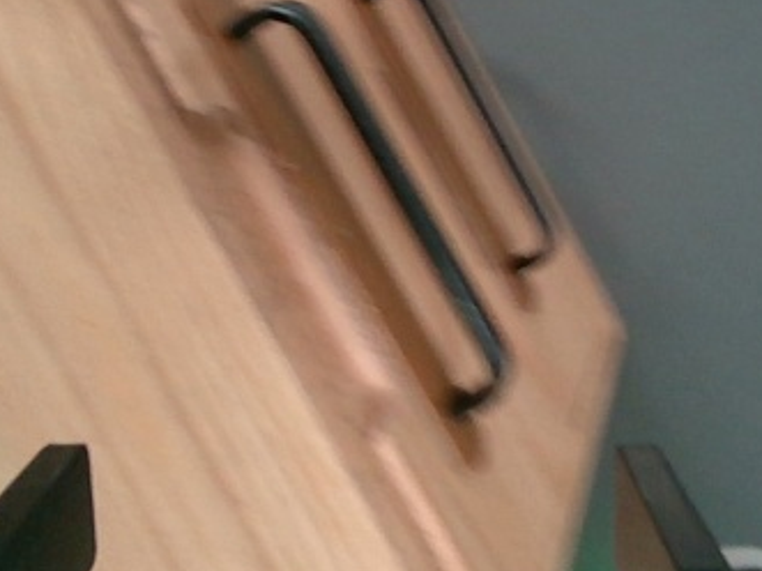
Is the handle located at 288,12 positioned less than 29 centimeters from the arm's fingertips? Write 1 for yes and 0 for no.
1

